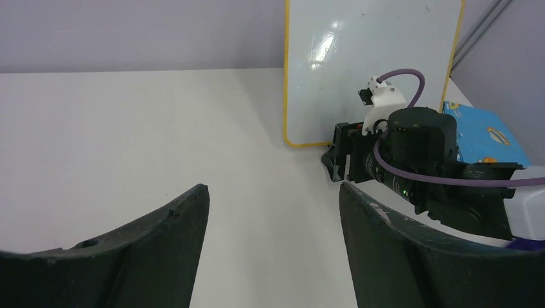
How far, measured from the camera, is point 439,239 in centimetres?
7.5

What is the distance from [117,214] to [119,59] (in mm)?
346

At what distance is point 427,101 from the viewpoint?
56.2 cm

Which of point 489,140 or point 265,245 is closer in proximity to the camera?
point 265,245

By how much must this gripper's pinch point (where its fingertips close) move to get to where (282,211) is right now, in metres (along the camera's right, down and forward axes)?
(0.011, 0.077, 0.322)

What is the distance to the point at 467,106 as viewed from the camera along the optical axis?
702 millimetres

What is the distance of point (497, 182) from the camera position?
0.267m

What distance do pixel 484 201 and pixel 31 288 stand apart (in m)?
0.347

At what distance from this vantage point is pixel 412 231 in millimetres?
82

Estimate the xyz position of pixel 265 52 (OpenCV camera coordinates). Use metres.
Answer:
(-0.027, -0.243, 0.660)

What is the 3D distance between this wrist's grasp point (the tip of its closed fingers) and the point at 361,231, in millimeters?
55

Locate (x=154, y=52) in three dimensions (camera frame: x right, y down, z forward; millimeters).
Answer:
(-262, -219, 591)

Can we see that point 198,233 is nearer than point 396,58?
Yes

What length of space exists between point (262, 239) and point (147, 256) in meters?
0.377

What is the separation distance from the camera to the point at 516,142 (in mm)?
655

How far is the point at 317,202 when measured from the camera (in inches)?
19.34

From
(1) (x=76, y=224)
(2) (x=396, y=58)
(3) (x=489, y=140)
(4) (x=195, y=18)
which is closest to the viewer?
(1) (x=76, y=224)

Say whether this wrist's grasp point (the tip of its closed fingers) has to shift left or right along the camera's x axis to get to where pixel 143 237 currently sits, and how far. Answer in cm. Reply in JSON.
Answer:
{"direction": "left", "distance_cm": 3.6}

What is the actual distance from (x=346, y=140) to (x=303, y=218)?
0.151 metres

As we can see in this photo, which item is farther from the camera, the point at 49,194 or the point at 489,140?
the point at 489,140

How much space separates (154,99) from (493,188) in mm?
569

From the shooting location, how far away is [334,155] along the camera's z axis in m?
0.478

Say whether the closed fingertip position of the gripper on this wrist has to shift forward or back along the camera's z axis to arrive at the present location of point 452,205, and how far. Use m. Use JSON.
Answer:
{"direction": "forward", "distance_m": 0.154}

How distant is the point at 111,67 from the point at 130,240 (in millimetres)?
644

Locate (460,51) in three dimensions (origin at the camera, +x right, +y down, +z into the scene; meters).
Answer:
(0.533, -0.301, 0.799)

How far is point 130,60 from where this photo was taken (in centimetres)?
59.2

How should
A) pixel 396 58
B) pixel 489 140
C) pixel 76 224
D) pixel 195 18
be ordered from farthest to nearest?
pixel 489 140 > pixel 195 18 > pixel 396 58 > pixel 76 224
